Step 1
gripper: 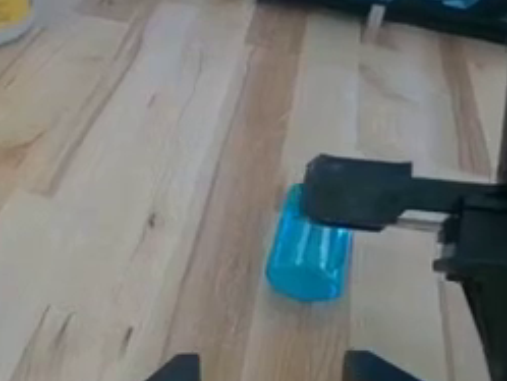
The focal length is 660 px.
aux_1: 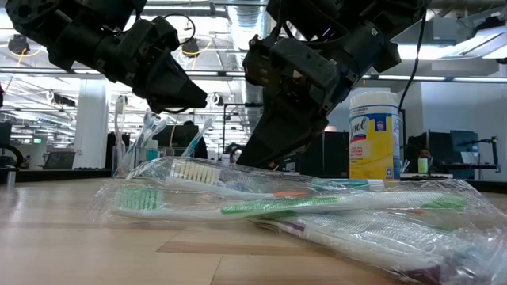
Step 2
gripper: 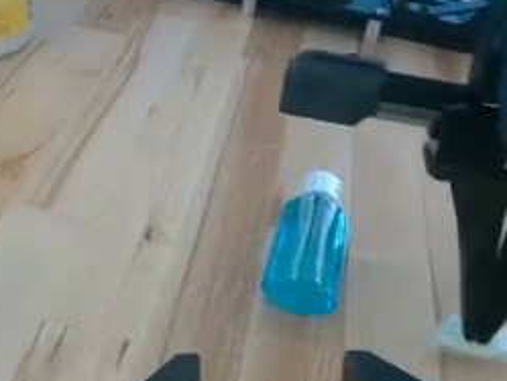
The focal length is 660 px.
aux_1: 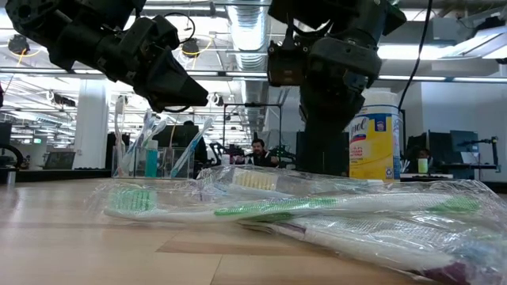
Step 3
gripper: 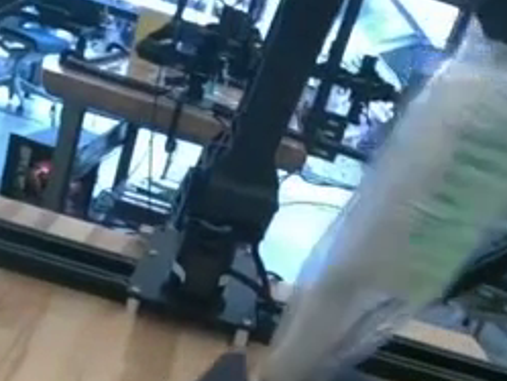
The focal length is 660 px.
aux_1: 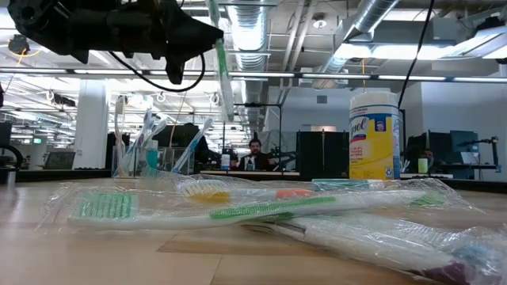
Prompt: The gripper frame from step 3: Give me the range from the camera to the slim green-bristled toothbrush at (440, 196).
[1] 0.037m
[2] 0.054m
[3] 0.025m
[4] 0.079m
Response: 4

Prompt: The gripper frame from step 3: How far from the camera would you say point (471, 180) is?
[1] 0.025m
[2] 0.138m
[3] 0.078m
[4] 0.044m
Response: 3

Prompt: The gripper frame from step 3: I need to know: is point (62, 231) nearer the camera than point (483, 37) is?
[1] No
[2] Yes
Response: 1

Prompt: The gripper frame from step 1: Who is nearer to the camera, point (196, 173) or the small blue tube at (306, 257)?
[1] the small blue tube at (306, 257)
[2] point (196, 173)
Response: 1

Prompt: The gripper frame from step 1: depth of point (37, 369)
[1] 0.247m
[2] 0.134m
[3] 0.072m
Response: 1

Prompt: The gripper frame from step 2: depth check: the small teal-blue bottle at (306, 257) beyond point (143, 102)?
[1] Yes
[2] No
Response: 2

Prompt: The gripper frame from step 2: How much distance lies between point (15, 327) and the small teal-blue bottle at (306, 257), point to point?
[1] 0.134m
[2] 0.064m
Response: 1

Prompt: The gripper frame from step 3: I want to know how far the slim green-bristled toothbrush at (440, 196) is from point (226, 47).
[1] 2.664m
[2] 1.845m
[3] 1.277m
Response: 2

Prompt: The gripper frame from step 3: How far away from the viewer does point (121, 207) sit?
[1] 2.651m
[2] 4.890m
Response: 1

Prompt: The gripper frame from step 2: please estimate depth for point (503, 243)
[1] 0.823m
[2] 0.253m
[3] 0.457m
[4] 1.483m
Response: 2

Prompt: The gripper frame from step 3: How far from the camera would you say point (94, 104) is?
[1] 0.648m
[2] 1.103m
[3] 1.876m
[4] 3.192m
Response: 3

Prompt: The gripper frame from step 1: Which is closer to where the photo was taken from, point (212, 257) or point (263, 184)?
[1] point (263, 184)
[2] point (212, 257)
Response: 2

